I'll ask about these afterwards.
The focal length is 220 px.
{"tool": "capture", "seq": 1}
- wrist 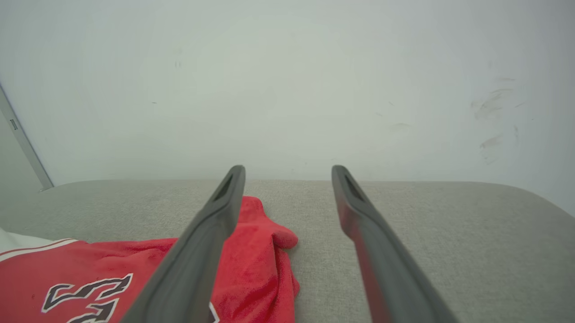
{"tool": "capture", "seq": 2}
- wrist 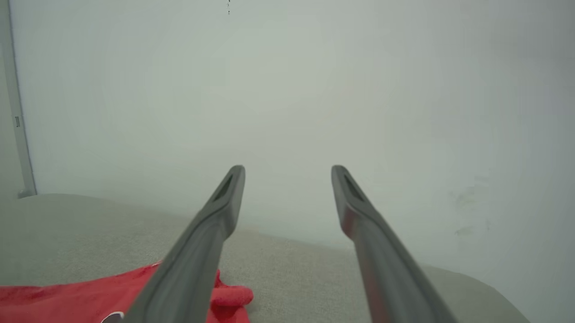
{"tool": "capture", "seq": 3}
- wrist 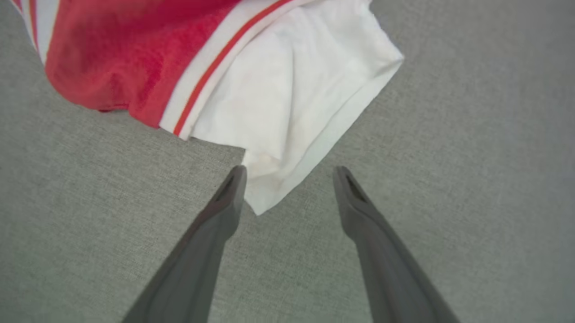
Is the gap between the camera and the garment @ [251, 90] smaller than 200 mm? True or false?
True.

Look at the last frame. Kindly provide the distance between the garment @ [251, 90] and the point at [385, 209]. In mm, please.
Around 113 mm.

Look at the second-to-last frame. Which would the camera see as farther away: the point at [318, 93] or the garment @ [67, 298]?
The point at [318, 93] is the more distant one.

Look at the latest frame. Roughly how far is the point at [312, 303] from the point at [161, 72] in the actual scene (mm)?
165 mm

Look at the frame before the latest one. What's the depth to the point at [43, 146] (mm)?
Roughly 762 mm from the viewpoint.

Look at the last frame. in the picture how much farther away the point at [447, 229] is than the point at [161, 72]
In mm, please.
Estimated 29 mm.

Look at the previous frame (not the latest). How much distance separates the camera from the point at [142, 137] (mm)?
It's 668 mm away.

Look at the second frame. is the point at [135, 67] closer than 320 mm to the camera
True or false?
False.

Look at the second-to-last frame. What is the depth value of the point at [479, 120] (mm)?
It's roughly 489 mm from the lens.

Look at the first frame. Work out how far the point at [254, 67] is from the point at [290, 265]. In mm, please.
About 453 mm apart.

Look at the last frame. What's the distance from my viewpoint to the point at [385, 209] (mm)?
Close to 143 mm.

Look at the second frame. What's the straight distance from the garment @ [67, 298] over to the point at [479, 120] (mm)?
approx 780 mm

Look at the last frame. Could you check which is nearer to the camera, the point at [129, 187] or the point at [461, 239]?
It looks like the point at [129, 187] is nearer.

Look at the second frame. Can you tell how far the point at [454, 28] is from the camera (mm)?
The depth is 466 mm.

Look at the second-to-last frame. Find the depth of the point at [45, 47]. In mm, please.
The depth is 674 mm.

